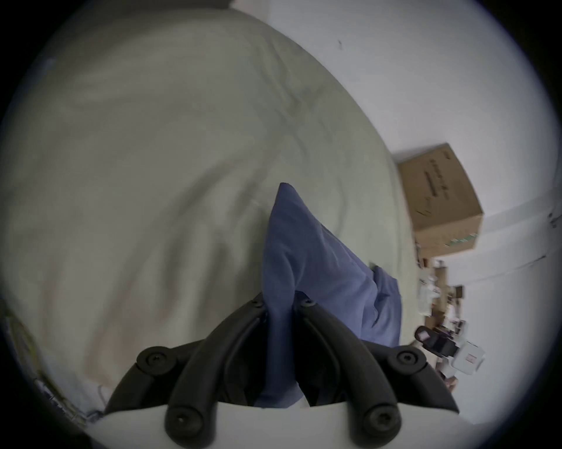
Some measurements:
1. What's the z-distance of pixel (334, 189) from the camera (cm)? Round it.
26 centimetres
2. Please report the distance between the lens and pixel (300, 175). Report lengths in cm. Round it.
21 centimetres
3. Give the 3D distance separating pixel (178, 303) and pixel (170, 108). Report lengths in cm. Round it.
18 centimetres
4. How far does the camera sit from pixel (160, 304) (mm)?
86 millimetres
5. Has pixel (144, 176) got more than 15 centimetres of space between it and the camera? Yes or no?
no
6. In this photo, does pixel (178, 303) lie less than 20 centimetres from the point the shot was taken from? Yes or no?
yes
